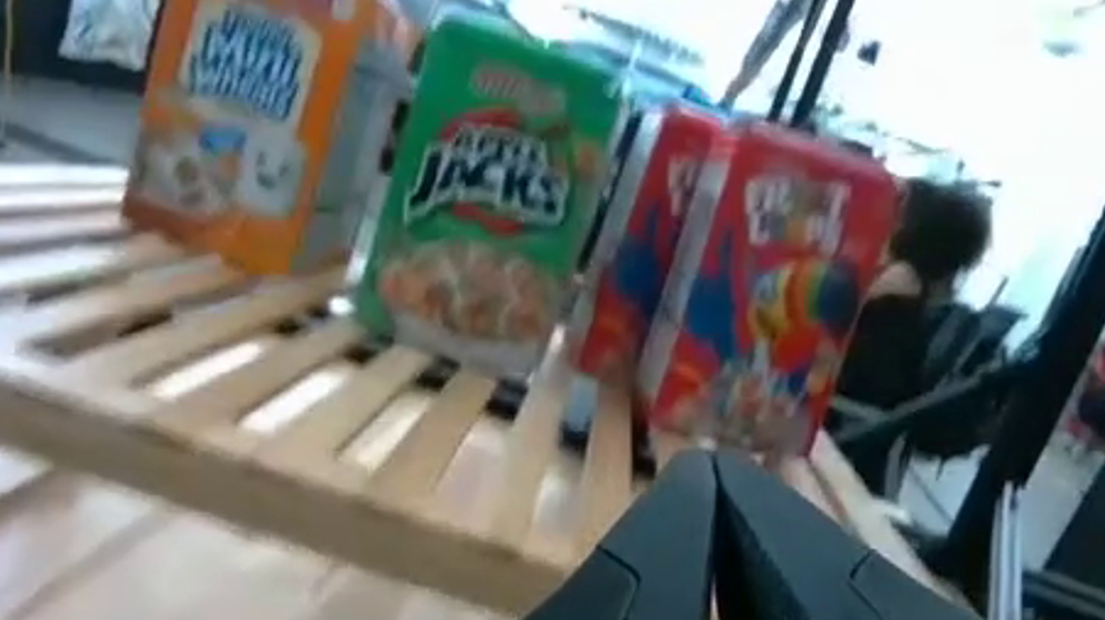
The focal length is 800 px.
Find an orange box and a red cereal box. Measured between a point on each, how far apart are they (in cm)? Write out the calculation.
Orange box: at (280, 62), depth ≈ 30.7 cm
Red cereal box: at (797, 204), depth ≈ 31.4 cm
Offset in the image plane ≈ 20.9 cm
Depth offset = 31.4 - 30.7 = 0.7 cm
Straight-line distance = √(offset in the image plane² + depth offset²) = √(20.9² + 0.7²) = 20.9 cm
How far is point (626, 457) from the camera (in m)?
0.276
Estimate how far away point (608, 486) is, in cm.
24.7
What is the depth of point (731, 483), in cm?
9.2
